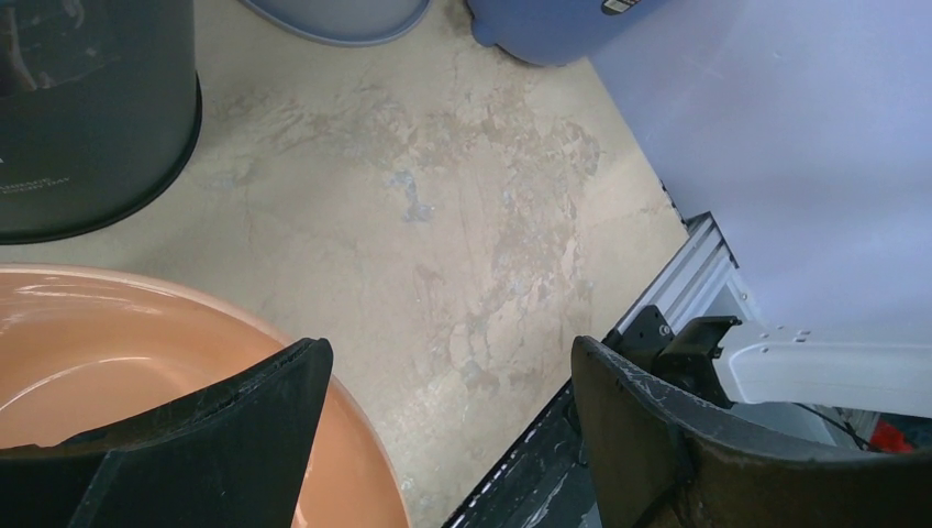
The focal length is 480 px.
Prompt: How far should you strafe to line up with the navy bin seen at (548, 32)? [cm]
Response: 8.4 cm right

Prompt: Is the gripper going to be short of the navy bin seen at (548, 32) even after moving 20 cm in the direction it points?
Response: yes

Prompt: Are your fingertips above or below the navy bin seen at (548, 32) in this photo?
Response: below

